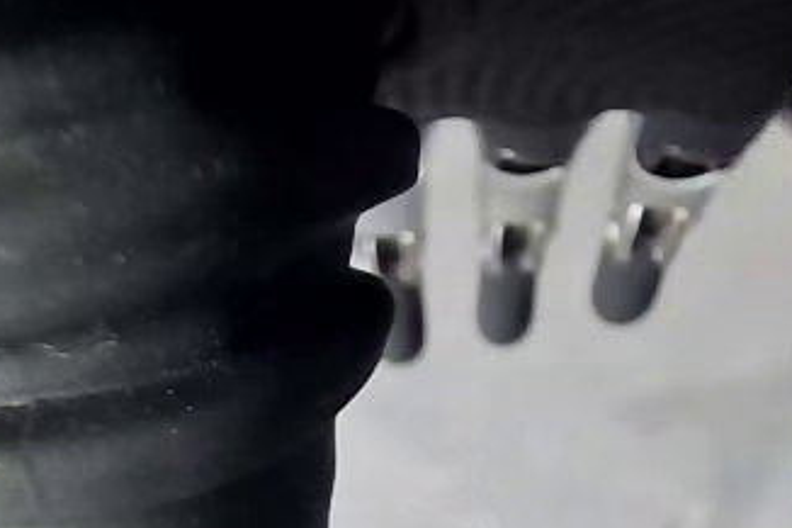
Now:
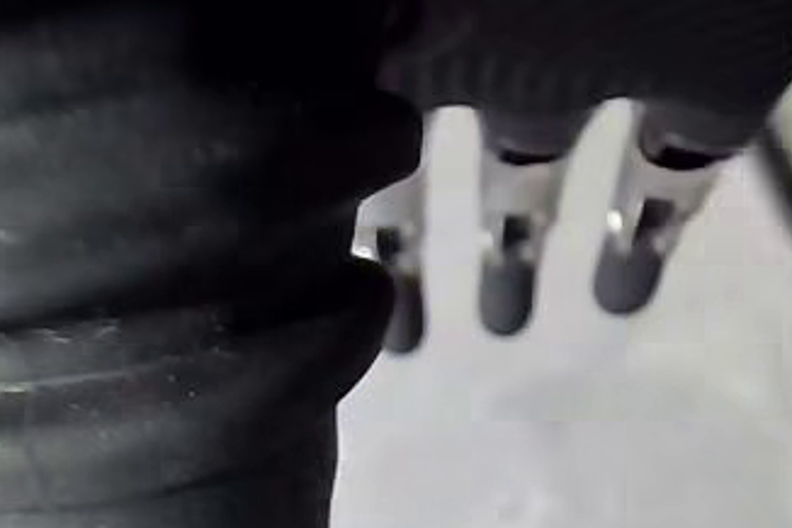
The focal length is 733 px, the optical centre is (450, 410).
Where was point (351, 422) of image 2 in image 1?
[491, 489]
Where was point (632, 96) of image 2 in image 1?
on the gripper
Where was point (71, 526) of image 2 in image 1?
on the gripper
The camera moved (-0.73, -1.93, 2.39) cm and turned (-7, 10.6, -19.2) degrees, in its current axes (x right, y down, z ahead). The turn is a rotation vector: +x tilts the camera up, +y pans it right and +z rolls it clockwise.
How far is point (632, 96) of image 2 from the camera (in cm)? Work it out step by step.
Same point in image 1: it moves with the camera, so can't triangulate
Estimated depth ~ 9.8 cm
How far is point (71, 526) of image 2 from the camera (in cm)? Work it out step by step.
Same point in image 1: it moves with the camera, so can't triangulate
Estimated depth ~ 6.0 cm
